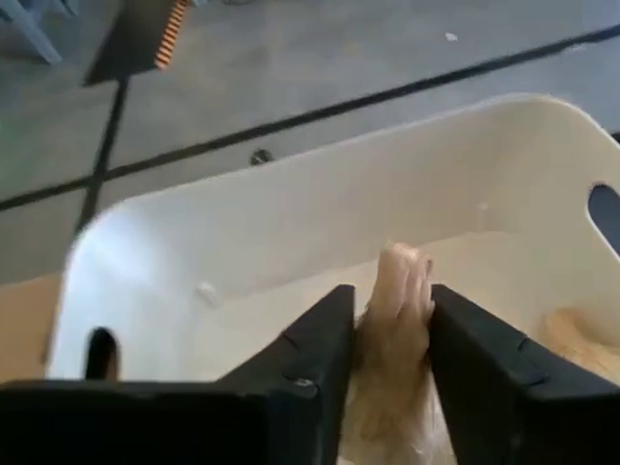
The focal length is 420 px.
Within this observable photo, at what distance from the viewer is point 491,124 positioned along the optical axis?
0.16 m

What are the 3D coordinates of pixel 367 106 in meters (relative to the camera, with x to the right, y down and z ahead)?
(0.225, -0.487, 1.610)

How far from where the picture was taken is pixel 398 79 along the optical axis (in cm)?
165.5

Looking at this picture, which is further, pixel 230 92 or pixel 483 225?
pixel 230 92

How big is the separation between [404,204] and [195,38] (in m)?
2.48

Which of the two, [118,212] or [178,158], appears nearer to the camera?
[118,212]

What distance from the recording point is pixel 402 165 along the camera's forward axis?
0.17 metres

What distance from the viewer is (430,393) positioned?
9.6 centimetres

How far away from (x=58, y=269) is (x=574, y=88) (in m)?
1.90

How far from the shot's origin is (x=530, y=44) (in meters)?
1.55

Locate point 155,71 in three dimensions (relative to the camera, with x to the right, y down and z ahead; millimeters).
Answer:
(-787, -826, 2226)

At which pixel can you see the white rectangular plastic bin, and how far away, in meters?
[318, 220], 0.185 meters

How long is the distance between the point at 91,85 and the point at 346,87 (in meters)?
1.45

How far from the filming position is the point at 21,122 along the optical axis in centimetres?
227.3

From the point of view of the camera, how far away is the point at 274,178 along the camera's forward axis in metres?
0.16

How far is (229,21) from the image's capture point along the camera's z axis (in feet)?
7.74

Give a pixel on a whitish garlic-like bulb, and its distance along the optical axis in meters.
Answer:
[393, 324], 0.094 meters

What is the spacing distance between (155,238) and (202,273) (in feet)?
0.10

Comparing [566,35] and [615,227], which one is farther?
[566,35]
